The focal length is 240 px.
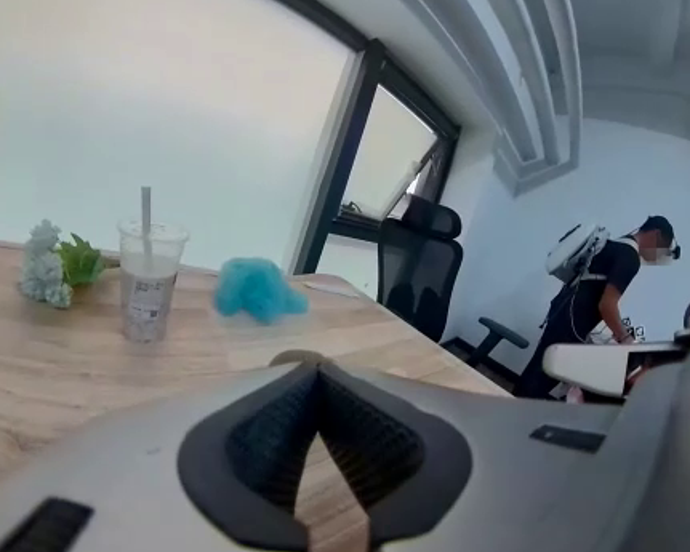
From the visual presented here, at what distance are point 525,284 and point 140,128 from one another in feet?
9.004

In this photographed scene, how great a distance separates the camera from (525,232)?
1.960m

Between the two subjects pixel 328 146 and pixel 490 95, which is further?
pixel 490 95

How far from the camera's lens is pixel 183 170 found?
0.645 m

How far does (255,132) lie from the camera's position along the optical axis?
2.442 ft

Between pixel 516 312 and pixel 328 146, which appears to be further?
pixel 516 312

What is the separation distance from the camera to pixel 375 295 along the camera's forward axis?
1.585 meters

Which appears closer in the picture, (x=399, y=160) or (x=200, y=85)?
(x=200, y=85)

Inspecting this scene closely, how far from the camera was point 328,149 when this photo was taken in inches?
37.35

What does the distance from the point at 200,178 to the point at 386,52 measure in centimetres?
101.0

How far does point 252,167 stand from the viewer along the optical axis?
0.800 m

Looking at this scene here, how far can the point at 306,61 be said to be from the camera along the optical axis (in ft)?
2.377

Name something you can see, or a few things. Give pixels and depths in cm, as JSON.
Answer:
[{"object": "plastic cup", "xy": [148, 282], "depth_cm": 22.0}]

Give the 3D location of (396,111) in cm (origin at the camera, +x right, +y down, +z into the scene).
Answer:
(32.4, -93.7, 119.0)

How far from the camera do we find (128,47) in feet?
1.110

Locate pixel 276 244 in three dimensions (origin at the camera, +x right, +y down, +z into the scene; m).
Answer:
(-0.303, -0.138, 1.021)

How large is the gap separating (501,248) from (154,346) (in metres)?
2.548

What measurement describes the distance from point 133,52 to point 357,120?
34.81 inches
